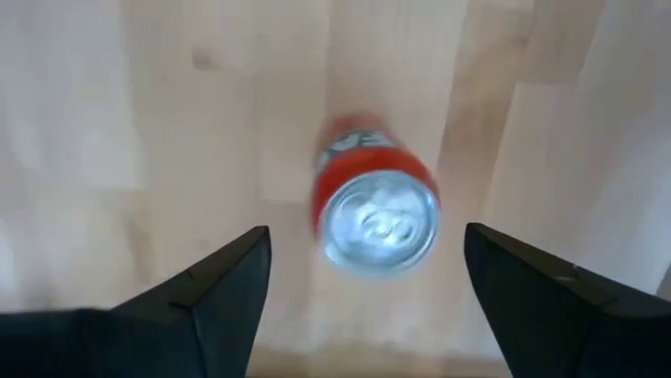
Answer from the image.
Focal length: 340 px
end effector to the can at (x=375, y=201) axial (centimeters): 4.3
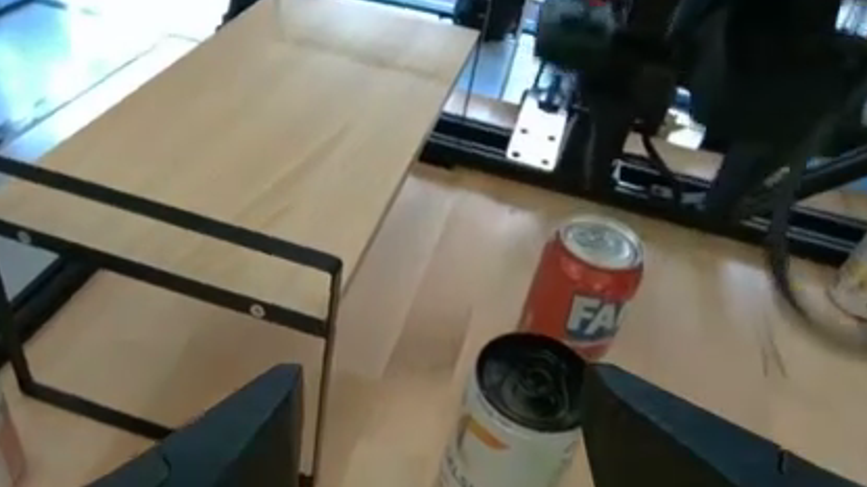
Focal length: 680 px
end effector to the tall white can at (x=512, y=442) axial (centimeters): 14.1
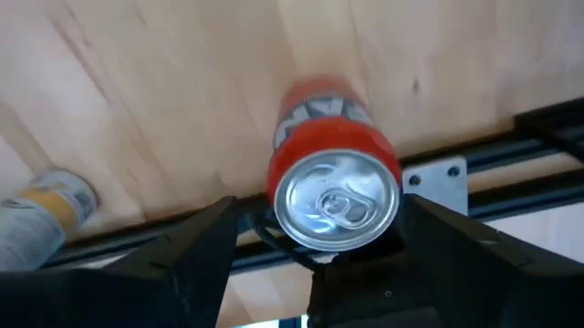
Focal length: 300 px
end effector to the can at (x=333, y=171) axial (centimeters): 1.1
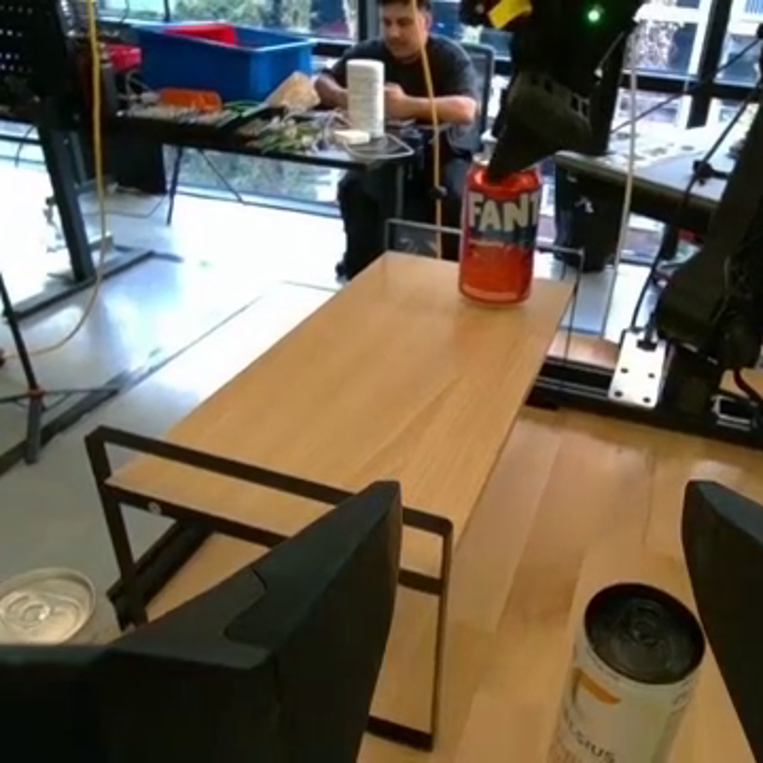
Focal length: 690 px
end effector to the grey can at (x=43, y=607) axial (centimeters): 17.7
